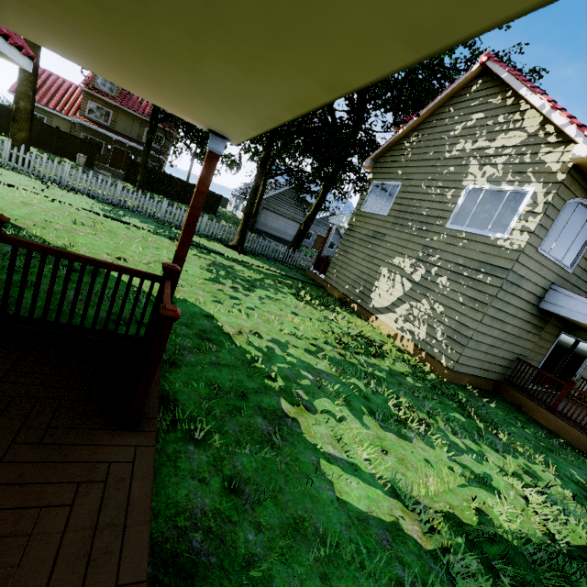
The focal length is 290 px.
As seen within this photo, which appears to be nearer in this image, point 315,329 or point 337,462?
point 337,462

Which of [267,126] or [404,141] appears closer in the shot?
[267,126]

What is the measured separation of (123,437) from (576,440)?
10225 millimetres

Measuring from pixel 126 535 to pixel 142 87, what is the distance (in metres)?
3.29

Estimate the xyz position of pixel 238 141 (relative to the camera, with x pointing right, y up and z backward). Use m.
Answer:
(-0.59, 1.62, -3.13)

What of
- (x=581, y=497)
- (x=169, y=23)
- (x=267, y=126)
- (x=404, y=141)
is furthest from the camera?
(x=404, y=141)

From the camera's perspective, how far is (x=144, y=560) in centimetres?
157

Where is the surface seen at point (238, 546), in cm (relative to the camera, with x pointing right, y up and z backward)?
(-41, -188, -219)

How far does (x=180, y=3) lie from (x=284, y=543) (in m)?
3.26

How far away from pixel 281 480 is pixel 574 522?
4.40m

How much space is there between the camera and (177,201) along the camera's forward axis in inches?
1145

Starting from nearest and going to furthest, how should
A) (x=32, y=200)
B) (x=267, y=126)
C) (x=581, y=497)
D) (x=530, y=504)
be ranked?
(x=267, y=126) < (x=530, y=504) < (x=581, y=497) < (x=32, y=200)

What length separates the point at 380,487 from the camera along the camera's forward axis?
334 cm

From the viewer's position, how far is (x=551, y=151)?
7316mm

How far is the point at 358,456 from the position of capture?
3693 millimetres

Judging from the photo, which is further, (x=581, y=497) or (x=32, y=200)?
(x=32, y=200)

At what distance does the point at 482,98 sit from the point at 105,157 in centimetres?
3323

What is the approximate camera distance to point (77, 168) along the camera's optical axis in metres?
22.5

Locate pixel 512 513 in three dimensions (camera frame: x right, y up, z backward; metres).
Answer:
(2.87, -2.89, -3.86)

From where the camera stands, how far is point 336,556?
2406 mm

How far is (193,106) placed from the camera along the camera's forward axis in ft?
8.12

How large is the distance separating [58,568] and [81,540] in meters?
0.13

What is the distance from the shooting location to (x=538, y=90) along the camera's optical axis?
25.7 feet
